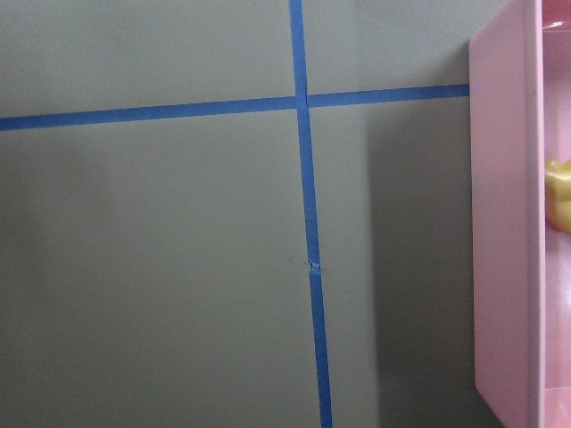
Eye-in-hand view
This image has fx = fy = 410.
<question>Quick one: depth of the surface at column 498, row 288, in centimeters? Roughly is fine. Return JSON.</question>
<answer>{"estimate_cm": 30}</answer>
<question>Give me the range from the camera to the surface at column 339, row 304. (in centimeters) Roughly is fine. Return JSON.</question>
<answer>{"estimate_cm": 34}</answer>
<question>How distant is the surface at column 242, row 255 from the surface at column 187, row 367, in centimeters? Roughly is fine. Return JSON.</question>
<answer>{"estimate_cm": 10}</answer>
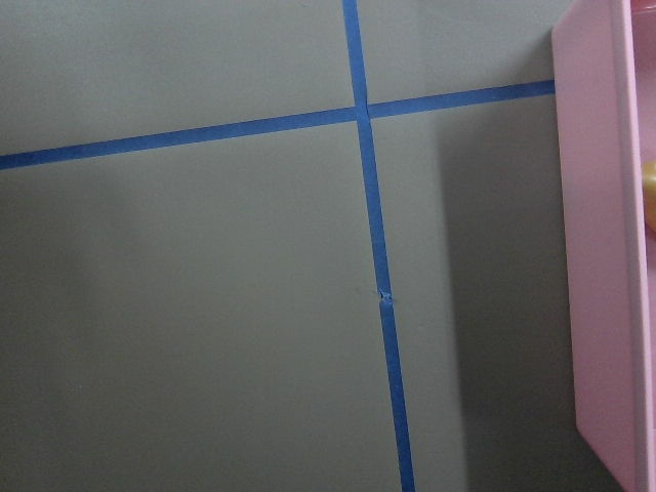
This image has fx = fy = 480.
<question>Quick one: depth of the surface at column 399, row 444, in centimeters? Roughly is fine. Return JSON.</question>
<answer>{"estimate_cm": 36}</answer>
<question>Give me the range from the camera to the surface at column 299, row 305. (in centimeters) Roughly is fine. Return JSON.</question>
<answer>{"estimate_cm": 35}</answer>
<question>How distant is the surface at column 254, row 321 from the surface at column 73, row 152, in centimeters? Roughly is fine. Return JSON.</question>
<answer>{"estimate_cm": 18}</answer>
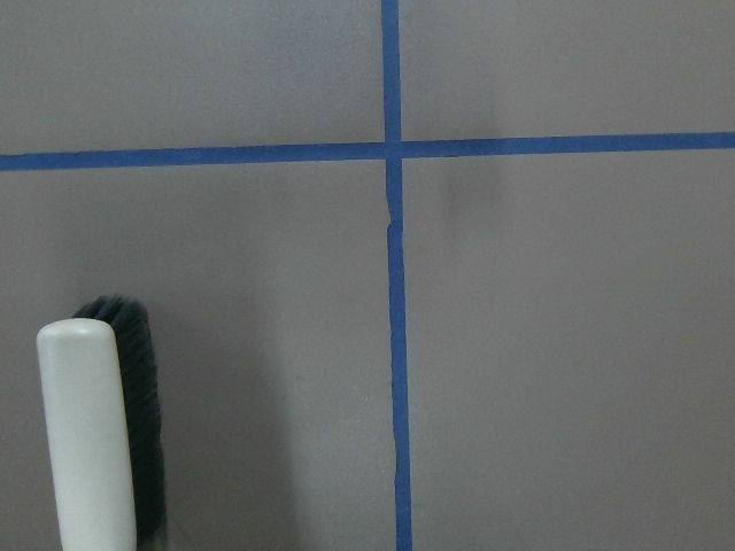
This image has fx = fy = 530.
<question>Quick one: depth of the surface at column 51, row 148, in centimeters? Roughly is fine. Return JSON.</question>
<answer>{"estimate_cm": 31}</answer>
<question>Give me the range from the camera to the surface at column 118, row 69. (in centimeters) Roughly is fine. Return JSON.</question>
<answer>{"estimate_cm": 31}</answer>
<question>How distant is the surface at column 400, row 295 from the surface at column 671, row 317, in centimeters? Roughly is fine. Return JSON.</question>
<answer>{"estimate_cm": 17}</answer>
